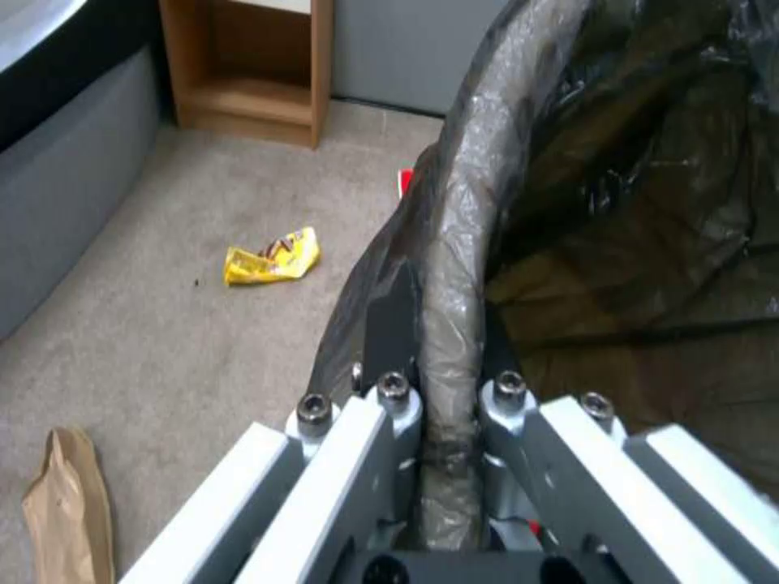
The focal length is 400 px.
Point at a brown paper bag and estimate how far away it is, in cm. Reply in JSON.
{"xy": [66, 501], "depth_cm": 42.9}
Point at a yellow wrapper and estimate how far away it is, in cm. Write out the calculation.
Pixel: (293, 254)
Endpoints: (223, 273), (319, 248)
Size in the image = sqrt((319 - 223)^2 + (273 - 248)^2) = 99 px
Physical size ≈ 18.4 cm
Depth = focal length * physical size / size in the image = 400 * 18.4 / 99 = 74.3 cm
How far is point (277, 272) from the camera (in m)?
0.767
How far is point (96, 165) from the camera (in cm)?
75.7
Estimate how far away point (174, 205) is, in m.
0.874
